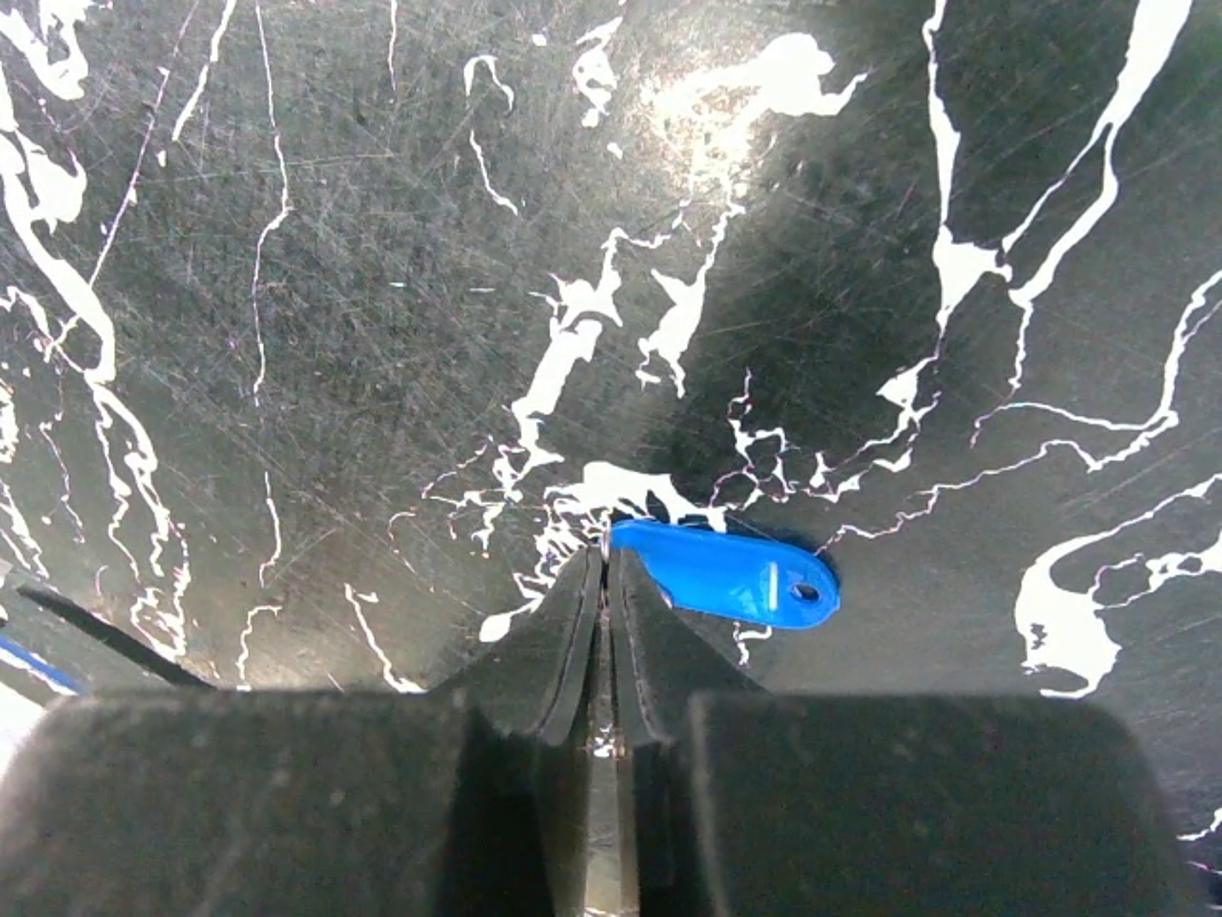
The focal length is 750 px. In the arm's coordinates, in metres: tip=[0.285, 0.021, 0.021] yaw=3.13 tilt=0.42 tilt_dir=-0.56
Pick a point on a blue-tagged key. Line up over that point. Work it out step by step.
Blue-tagged key: at (736, 577)
Where the gripper would land: (619, 537)
Gap right in the picture ~ 0.026 m
Gap up in the picture ~ -0.001 m
Picture right, in the arm's axes = (cos(yaw), sin(yaw)) = (cos(3.13), sin(3.13)) = (-1.000, 0.012)
Picture up, in the arm's axes = (-sin(yaw), cos(yaw)) = (-0.012, -1.000)
Move = gap right * picture right + gap up * picture up = 0.026 * (-1.000, 0.012) + (-0.001) * (-0.012, -1.000) = (-0.026, 0.001) m
New position = tip + move = (0.285, 0.021) + (-0.026, 0.001) = (0.259, 0.022) m
Distance to move = sqrt((-0.026)**2 + 0.001**2) = 0.026 m
Lined up before the move (within 0.02 m)? 0.026 >= 0.02, so no
